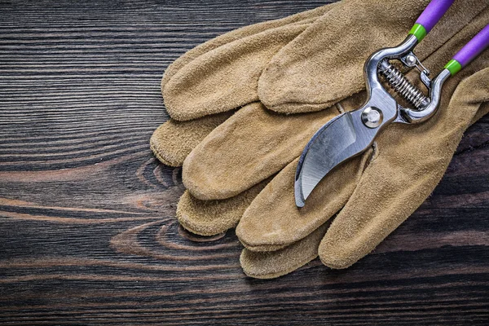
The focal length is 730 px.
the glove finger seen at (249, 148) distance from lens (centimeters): 34.4
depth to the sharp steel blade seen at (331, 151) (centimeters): 33.7
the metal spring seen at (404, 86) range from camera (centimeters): 34.2
